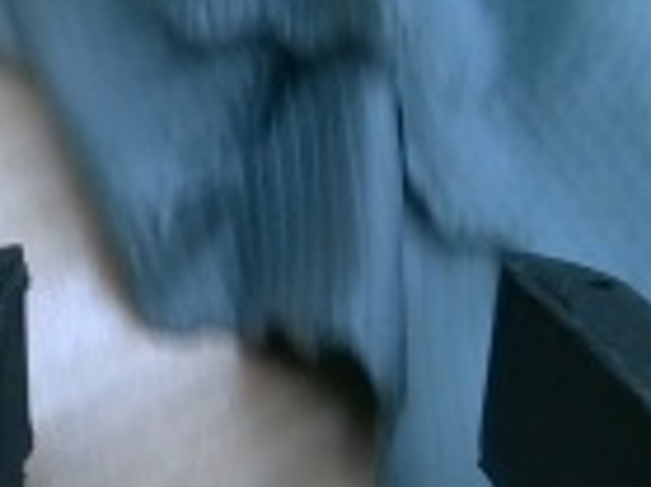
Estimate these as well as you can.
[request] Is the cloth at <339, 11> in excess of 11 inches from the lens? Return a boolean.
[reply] False
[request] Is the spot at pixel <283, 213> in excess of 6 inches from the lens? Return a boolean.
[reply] False
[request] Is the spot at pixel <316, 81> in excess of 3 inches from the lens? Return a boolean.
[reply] True
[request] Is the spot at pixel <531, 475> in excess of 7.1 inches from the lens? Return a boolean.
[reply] False
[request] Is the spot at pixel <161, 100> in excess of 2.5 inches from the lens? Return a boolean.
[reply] True
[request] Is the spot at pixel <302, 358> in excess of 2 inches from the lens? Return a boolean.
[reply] True
